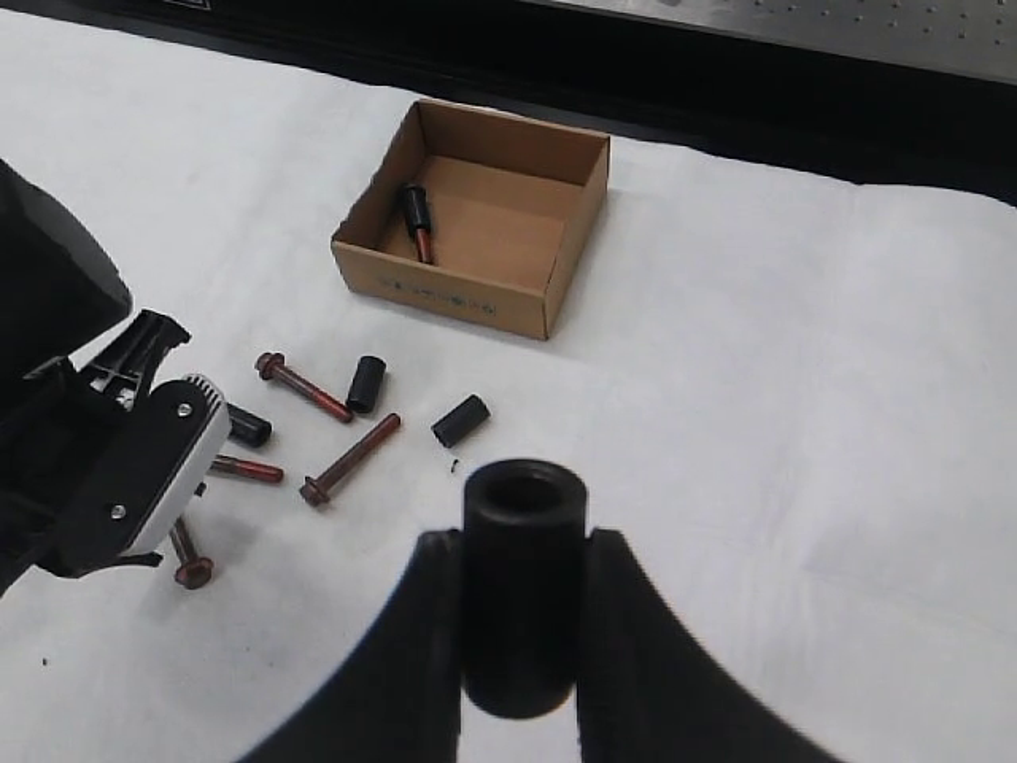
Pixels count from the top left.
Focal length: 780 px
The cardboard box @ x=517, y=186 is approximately 153 mm in width.
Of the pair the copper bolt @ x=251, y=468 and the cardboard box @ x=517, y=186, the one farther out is the cardboard box.
